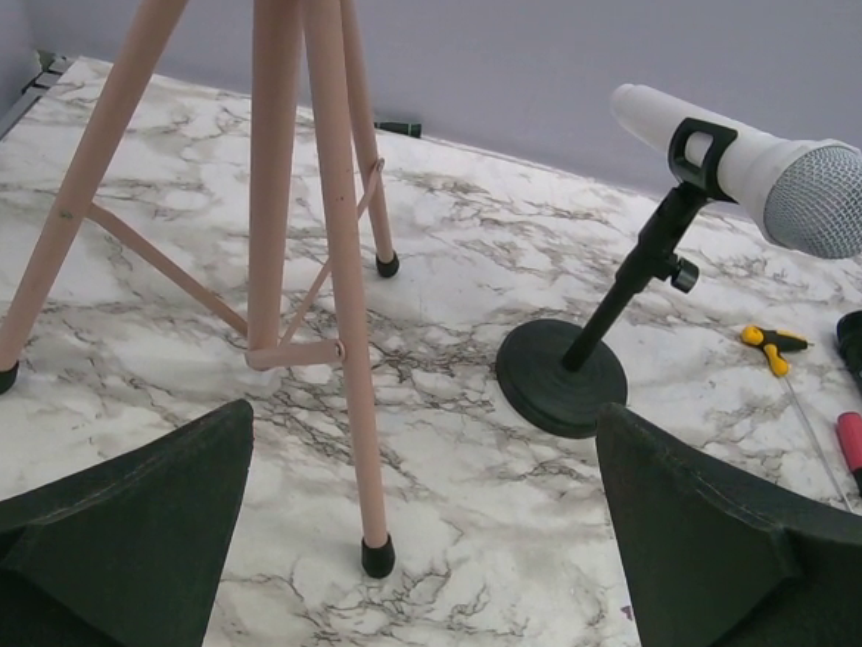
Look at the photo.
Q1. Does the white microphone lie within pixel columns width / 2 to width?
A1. yes

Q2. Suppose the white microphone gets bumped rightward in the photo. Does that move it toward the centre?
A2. no

